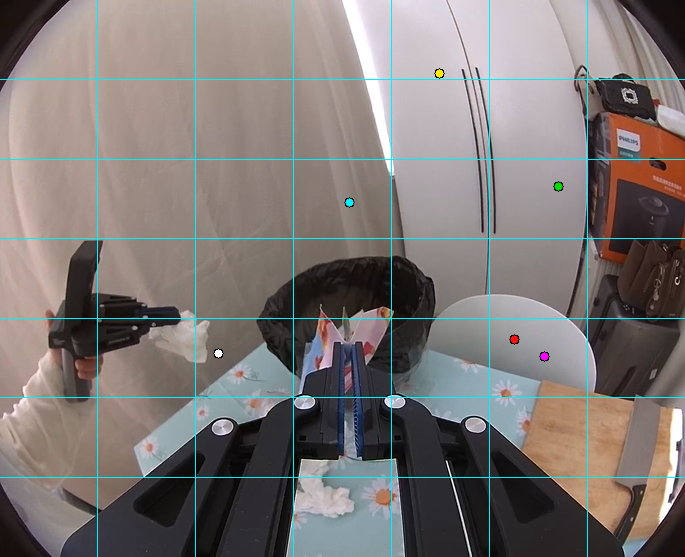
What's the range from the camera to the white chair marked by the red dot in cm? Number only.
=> 43.5
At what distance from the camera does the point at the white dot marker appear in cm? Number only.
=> 75.5
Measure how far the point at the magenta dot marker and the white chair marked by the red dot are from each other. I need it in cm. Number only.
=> 7.7
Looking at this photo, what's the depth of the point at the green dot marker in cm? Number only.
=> 78.2
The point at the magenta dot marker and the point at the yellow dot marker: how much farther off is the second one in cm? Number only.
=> 46.1
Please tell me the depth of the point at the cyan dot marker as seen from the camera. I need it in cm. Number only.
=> 108.3
